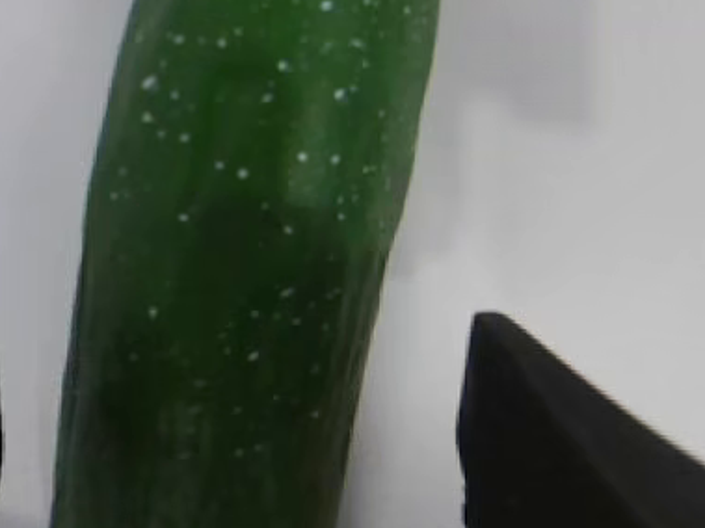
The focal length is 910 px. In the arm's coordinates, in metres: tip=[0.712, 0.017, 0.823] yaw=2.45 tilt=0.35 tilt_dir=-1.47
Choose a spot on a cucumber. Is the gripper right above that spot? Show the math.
Cucumber: at (248, 242)
Going straight down, the gripper lands at: (223, 378)
Offset right in the picture ≈ 0.002 m
Offset up in the picture ≈ 0.019 m
Picture right, in the arm's axes = (cos(yaw), sin(yaw)) = (cos(2.45), sin(2.45)) = (-0.770, 0.638)
Picture up, in the arm's axes = (-sin(yaw), cos(yaw)) = (-0.638, -0.770)
Move = offset right × picture right + offset up × picture up = 0.002 × (-0.770, 0.638) + 0.019 × (-0.638, -0.770) = (-0.014, -0.013) m
Goal = tip + move = (0.712, 0.017) + (-0.014, -0.013) = (0.698, 0.004) m
Distance to move = √((-0.014)² + (-0.013)²) = 0.019 m
Lined up (within 0.02 m)? 0.019 < 0.02, so yes
